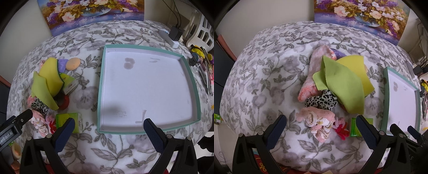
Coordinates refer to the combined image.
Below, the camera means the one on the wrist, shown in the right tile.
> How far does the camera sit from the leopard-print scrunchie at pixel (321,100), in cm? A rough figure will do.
approximately 17 centimetres
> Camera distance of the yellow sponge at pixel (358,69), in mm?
approximately 158 millimetres
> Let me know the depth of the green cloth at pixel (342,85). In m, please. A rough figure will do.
approximately 0.15 metres
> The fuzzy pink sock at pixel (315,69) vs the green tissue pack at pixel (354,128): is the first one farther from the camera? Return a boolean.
true
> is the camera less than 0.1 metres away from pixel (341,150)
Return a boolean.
false
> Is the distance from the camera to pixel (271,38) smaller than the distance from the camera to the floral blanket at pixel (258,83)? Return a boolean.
false
